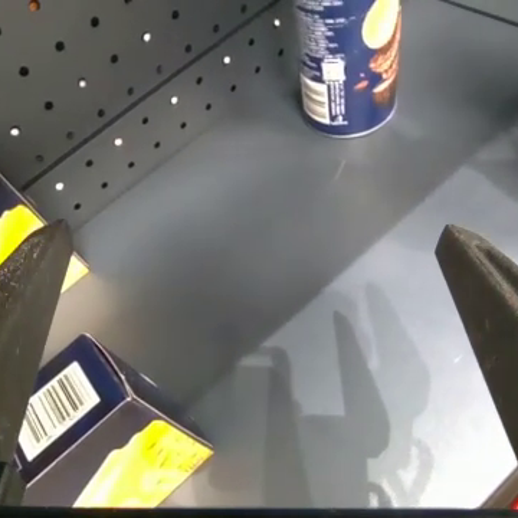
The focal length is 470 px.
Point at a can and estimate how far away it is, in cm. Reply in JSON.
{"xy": [350, 30], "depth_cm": 26.9}
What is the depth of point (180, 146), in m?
0.360
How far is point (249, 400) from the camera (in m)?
0.250
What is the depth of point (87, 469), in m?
0.168
